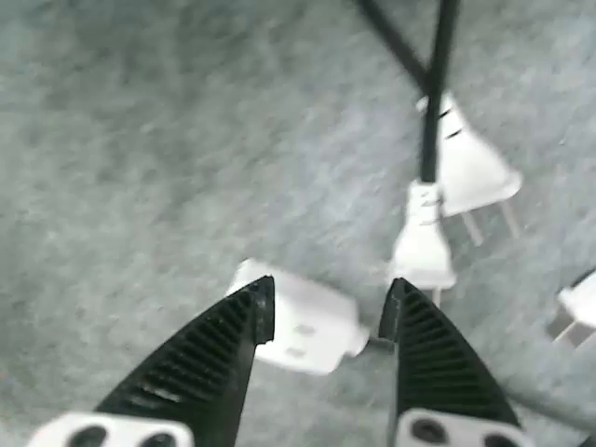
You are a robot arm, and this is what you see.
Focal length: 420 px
> Is it the two-prong plug at (470, 168) or the spot at pixel (204, 373) that's farther from the camera?
The two-prong plug at (470, 168)
> Estimate how far from the lens the small white plug at (424, 252) is. Say it as you would aloud.
One hundred sixty-five millimetres
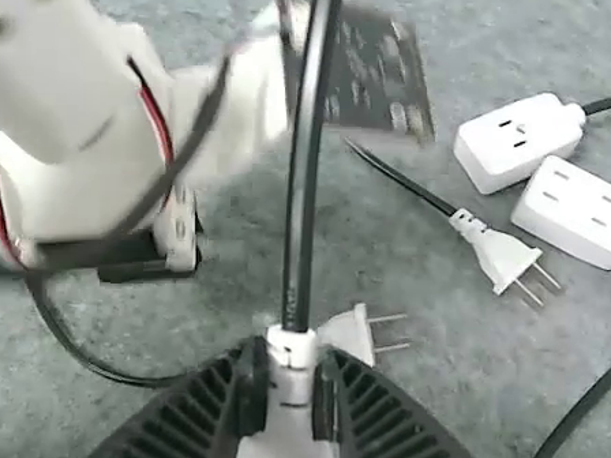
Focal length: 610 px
> Estimate how far from the lens the white outlet socket at (584, 211) is. Say it as you would aloud.
Two hundred fifty-three millimetres
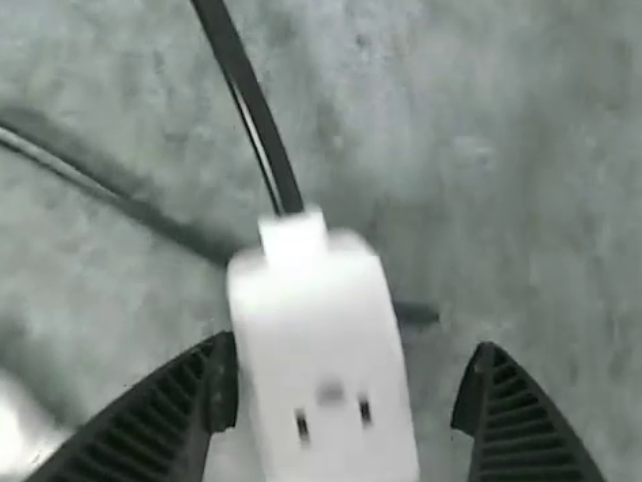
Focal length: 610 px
> Estimate how far from the lens the white outlet socket at (320, 379) is. Say it as you would aloud.
One hundred ten millimetres
